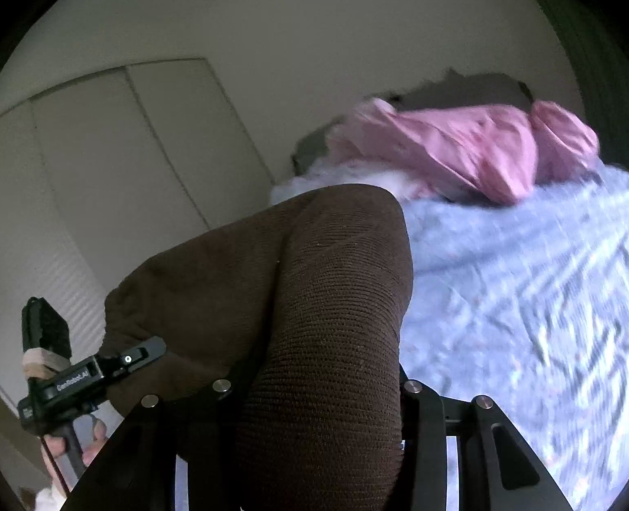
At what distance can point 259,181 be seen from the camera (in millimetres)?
2201

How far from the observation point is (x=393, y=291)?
0.325ft

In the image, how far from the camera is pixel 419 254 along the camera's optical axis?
454 millimetres

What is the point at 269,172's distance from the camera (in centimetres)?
232.5

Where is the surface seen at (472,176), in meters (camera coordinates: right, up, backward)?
(0.391, 0.202, -0.516)

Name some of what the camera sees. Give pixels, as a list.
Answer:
- pants (320, 315)

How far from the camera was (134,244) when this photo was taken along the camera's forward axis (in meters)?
1.219

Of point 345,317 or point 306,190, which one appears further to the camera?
point 306,190

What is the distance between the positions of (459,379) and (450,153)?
0.512 metres

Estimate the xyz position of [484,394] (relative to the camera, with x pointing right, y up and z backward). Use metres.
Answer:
(0.205, -0.162, -0.215)

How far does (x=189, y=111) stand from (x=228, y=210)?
3.084 ft

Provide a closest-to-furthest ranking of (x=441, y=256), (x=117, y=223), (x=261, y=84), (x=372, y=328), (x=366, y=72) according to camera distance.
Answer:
(x=372, y=328) < (x=441, y=256) < (x=117, y=223) < (x=366, y=72) < (x=261, y=84)

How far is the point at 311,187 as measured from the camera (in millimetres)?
914

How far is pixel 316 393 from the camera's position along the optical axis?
0.059 m

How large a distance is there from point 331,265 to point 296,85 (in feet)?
7.162

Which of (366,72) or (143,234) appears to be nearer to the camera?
(143,234)

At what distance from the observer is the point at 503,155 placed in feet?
1.511

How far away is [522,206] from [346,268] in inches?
22.29
